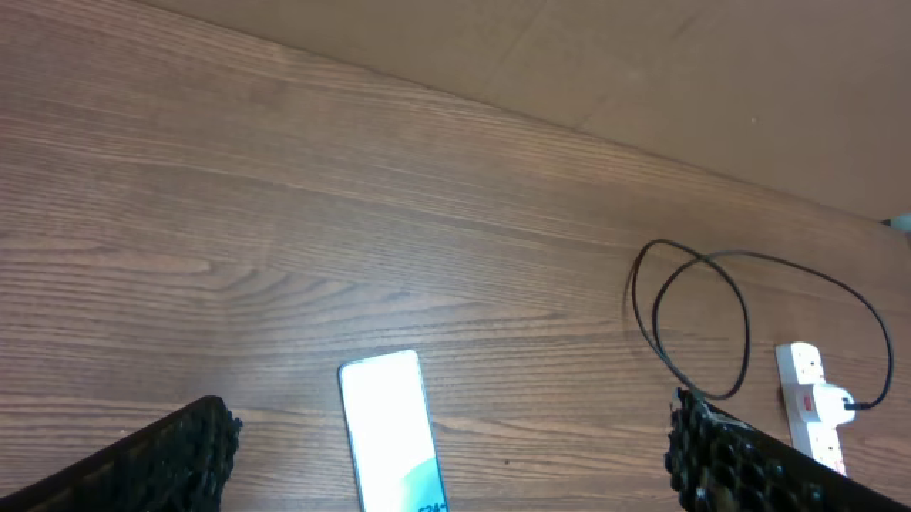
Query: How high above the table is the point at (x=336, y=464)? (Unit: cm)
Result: 0.0
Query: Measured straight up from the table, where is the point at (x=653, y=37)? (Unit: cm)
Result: 16.4
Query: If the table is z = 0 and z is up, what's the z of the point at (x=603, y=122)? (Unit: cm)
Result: 2.8
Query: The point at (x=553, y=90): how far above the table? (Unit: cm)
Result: 5.3
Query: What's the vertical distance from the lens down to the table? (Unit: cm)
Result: 45.1
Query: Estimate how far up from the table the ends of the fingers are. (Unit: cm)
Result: 35.7
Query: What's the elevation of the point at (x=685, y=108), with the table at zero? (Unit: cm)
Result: 9.3
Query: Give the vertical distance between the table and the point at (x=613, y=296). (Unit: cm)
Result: 0.0
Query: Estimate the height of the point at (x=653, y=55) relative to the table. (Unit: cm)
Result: 14.6
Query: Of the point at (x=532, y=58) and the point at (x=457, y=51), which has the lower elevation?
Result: point at (x=457, y=51)
